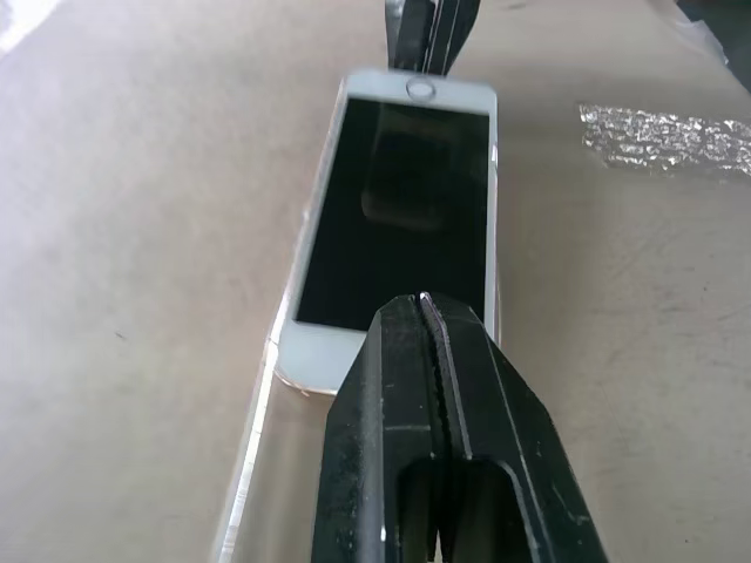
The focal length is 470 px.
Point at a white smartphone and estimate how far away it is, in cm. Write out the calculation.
Position in the image: (400, 223)
Opposite edges: (304, 231), (495, 231)
Size in pixels = 495 - 304 = 191 px
Real size ≈ 5.4 cm
Distance from the camera = focal length × real size / size in pixels = 470 × 5.4 / 191 = 13.3 cm
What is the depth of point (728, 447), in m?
0.107
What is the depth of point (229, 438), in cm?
10.7
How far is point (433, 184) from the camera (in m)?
0.139
